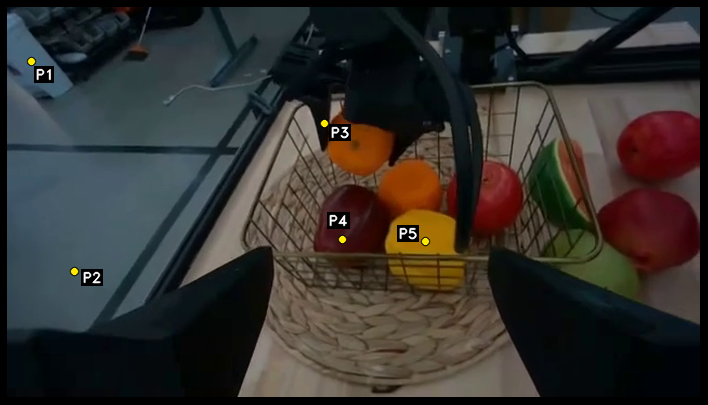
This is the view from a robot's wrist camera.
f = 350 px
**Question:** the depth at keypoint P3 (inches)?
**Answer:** about 13.6in

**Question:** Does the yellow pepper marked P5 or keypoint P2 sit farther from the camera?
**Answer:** keypoint P2

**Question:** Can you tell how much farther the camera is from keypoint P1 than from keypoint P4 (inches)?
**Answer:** about 93.0in

